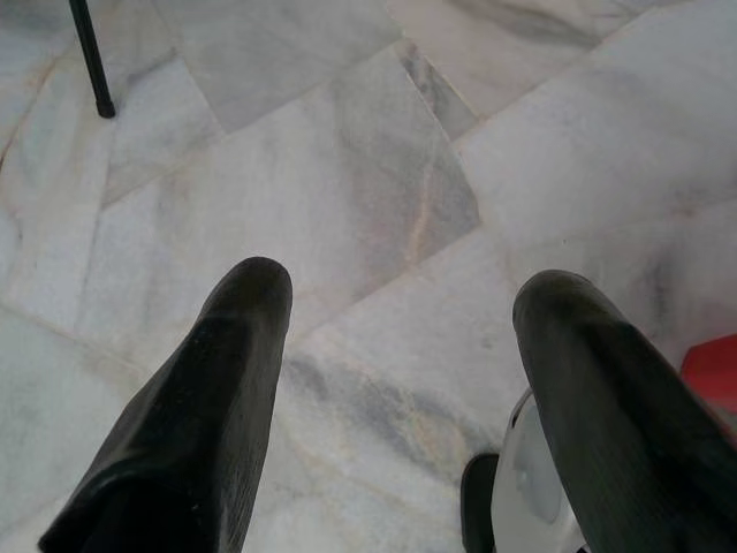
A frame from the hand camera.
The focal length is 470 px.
(1) How far away from the viewer does the spot at pixel (565, 148) sit? Reply in plain English.
Solution: Its depth is about 63.4cm.
(2) Does the spot at pixel (276, 201) fall at a range of less than 32cm from the camera?
Solution: no
(3) Estimate how far from the lens the spot at pixel (629, 239) is. Reply in plain English.
Solution: 58.9cm or so.
(4) Tell me the distance from the viewpoint to the spot at pixel (171, 290). Reply in plain English.
Solution: The depth is 63.5cm.
